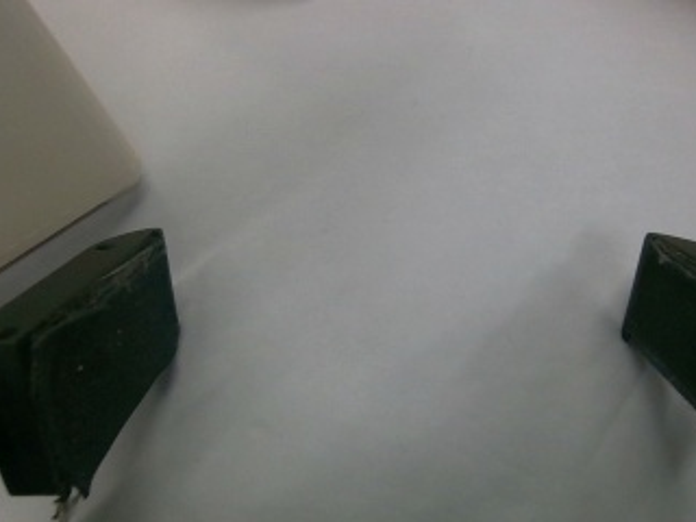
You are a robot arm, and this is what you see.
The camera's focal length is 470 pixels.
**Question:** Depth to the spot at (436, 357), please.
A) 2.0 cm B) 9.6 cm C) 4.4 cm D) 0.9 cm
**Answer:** B)

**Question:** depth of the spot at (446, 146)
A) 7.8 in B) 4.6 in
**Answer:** B)

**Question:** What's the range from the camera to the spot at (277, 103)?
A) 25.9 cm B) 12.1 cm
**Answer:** B)

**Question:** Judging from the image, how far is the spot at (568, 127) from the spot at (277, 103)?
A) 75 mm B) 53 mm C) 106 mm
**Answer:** A)

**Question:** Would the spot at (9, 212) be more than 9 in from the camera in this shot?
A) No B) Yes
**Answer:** A)

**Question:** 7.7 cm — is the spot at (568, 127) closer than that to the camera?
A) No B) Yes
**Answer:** A)

